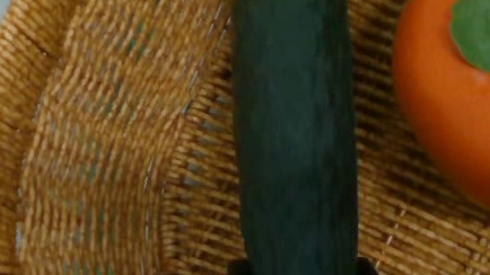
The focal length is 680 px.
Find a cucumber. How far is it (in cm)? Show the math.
Location: (294, 62)
Opposite edges: (240, 178), (355, 173)
Size in the image = √((355 − 240)² + (178 − 173)²) = 115 px
Actual size ≈ 2.9 cm
Depth = focal length × actual size / size in the image = 680 × 2.9 / 115 = 17.1 cm
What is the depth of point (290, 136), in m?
0.169
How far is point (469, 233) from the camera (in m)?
0.237
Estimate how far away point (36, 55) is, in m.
0.231
